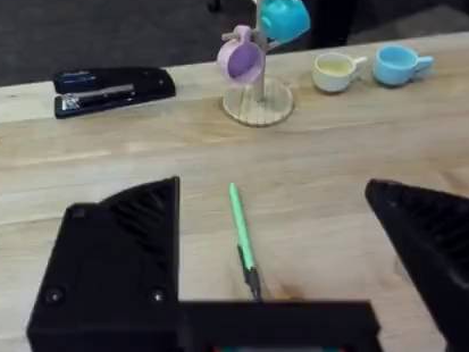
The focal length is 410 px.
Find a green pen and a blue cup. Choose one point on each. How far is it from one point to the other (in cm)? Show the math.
Green pen: at (243, 246), depth ≈ 45.4 cm
Blue cup: at (402, 66), depth ≈ 61.2 cm
Offset in the image plane ≈ 34.8 cm
Depth offset = 61.2 - 45.4 = 15.8 cm
Distance = sqrt(offset in the image plane^2 + depth offset^2) = sqrt(34.8^2 + 15.8^2) = 38.2 cm
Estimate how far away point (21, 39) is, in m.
2.423
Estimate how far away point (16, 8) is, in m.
2.660
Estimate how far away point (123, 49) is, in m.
2.264
